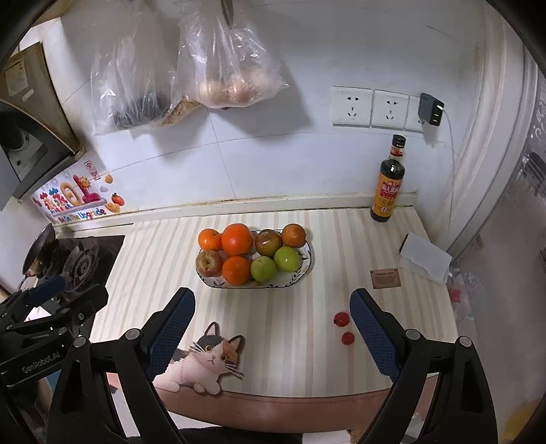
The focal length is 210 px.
To place the green apple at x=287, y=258 at the brown card, the robot would have to move it horizontally to the right in the image.
With respect to the plate at x=283, y=279, the brown card is positioned to the right in the frame.
The side of the image the orange at x=235, y=236 must move toward to reach the brown card is the right.
